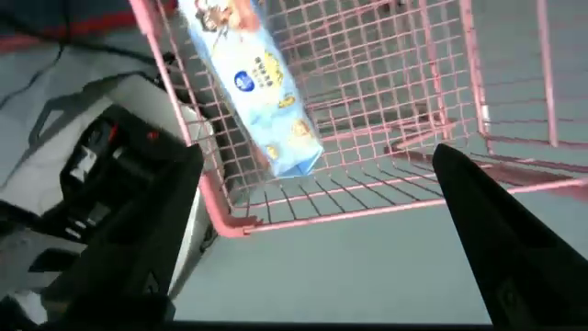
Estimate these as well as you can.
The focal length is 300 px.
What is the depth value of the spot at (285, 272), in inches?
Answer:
Estimated at 46.8 inches.
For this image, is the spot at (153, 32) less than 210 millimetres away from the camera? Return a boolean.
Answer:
False
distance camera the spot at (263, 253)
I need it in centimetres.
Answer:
I'd estimate 116.7 centimetres.
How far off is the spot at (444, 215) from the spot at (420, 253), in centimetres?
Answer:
They're about 17.0 centimetres apart.
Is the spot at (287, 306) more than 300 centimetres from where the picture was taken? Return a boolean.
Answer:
False
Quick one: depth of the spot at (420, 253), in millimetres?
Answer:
The camera is 1121 millimetres from the spot at (420, 253).
